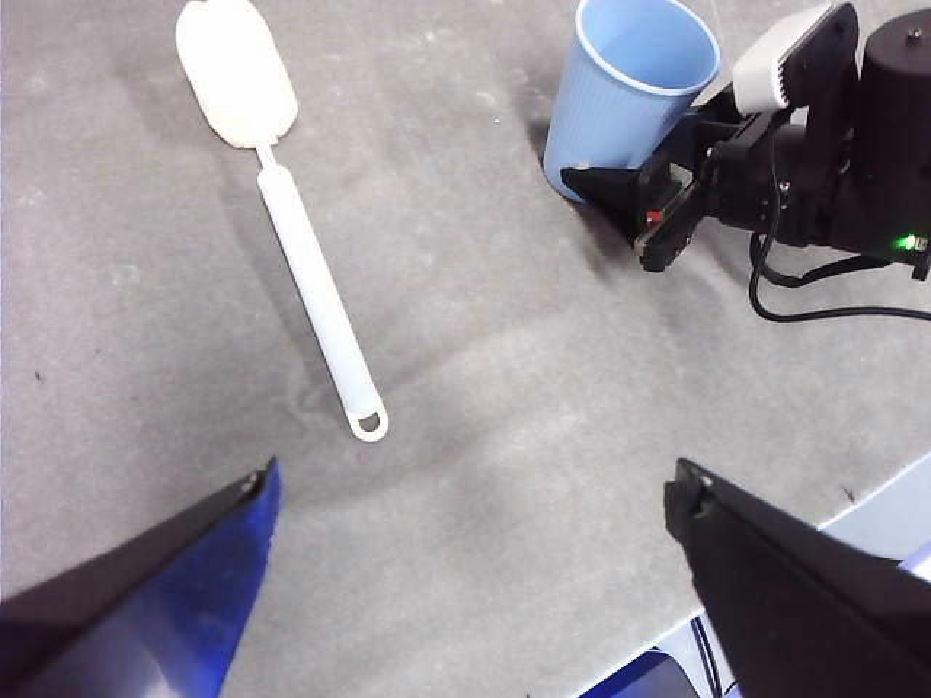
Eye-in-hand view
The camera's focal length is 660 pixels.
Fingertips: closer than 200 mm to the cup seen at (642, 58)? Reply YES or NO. NO
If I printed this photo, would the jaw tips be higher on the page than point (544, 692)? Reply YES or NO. YES
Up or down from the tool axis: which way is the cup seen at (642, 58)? up
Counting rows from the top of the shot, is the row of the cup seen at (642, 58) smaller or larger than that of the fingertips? smaller
